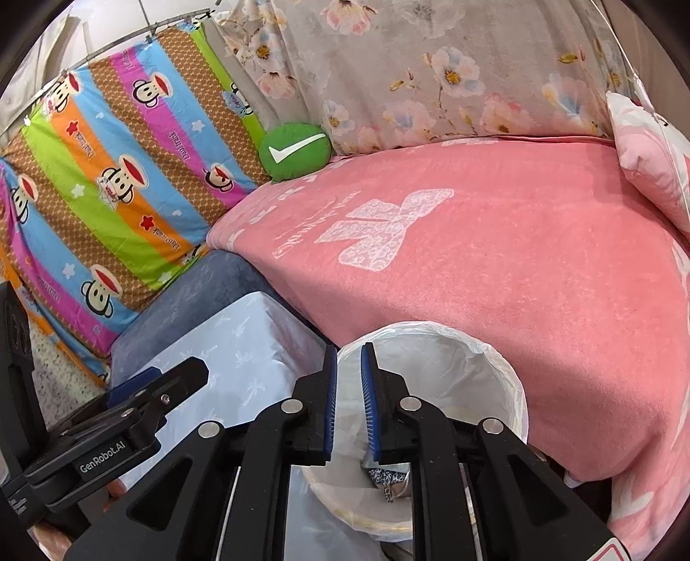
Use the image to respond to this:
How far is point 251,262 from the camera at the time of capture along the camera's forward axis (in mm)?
786

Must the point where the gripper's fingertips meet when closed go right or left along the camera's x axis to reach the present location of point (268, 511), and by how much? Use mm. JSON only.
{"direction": "left", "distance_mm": 18}

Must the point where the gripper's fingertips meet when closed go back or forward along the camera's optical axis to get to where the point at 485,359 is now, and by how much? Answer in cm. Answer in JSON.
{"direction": "forward", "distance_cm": 13.1}

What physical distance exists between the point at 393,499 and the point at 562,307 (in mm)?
335

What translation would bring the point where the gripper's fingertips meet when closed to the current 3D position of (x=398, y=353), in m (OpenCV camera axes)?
(0.070, 0.050, 0.229)

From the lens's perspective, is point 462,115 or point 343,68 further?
point 343,68

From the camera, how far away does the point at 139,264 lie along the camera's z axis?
870mm

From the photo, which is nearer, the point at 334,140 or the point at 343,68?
the point at 343,68

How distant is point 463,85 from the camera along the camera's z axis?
21.96 inches

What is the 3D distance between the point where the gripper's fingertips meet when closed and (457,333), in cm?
20.5

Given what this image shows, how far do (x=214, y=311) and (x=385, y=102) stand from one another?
3.089 feet

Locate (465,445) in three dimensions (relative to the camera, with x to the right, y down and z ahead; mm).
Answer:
(35, 46, 64)

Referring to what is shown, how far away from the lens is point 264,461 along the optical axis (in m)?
0.055

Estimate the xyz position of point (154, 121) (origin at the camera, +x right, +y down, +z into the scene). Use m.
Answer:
(-0.806, -0.704, 0.726)

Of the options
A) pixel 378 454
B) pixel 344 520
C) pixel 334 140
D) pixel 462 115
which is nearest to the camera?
pixel 378 454

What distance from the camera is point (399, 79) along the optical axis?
2.187ft

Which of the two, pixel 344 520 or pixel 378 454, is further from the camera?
pixel 344 520

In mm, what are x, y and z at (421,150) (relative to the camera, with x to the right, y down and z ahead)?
(249, -467, 782)

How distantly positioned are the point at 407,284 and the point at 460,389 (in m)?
0.175

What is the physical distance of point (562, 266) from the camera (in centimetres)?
25.5

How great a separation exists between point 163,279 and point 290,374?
0.950 m

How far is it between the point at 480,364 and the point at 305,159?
1.155m

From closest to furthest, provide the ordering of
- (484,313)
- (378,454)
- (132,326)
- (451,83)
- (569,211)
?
(378,454), (484,313), (569,211), (451,83), (132,326)

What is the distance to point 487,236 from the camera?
359mm

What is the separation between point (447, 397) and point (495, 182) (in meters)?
0.426

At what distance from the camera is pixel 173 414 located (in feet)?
1.281

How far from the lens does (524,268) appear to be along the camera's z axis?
28.7 centimetres
